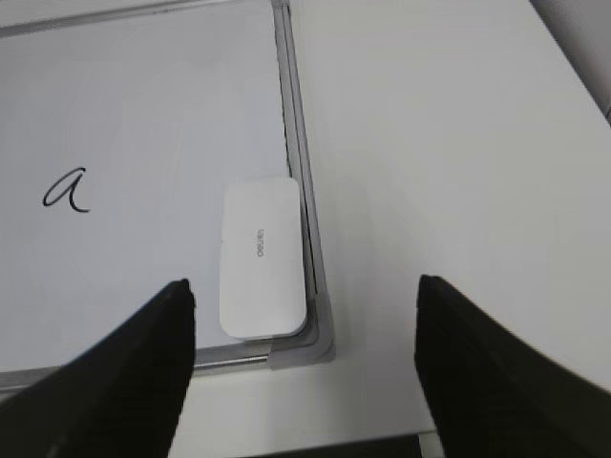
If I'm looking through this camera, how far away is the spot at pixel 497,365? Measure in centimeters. 8 centimeters
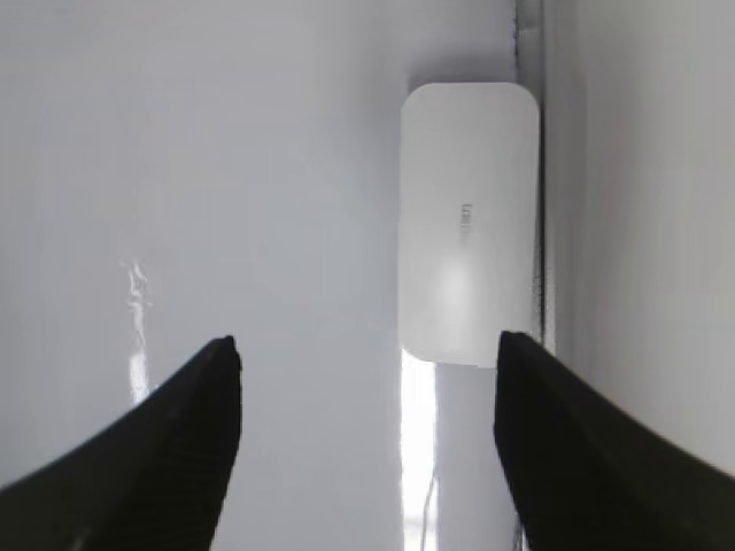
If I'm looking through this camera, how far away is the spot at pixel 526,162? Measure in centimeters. 26 centimeters
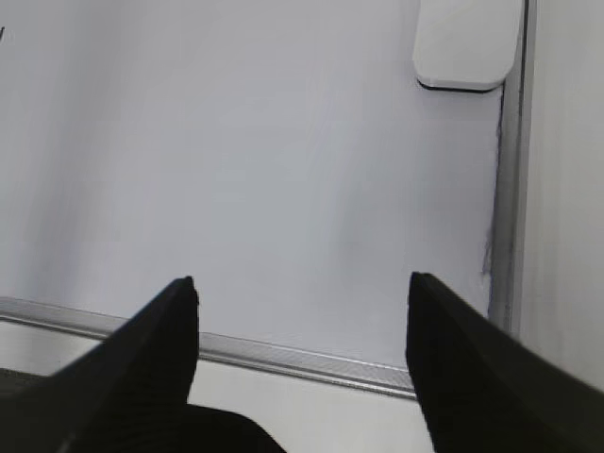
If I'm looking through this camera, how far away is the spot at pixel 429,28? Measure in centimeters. 32 centimeters
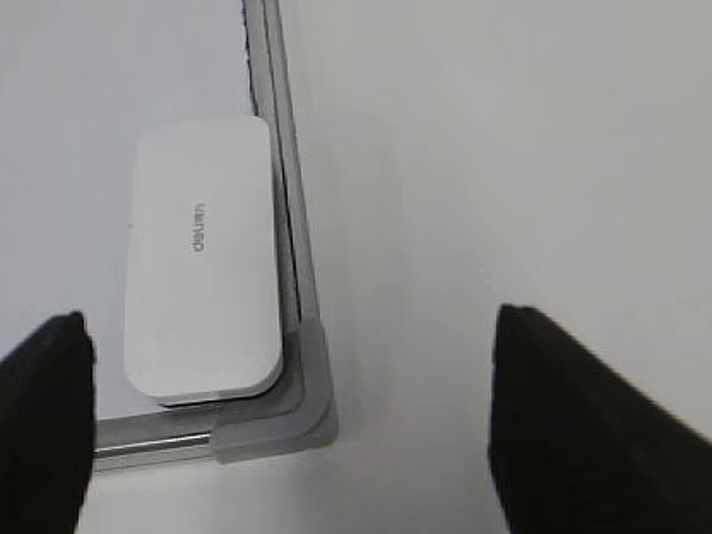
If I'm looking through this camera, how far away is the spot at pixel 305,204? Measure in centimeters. 39 centimeters
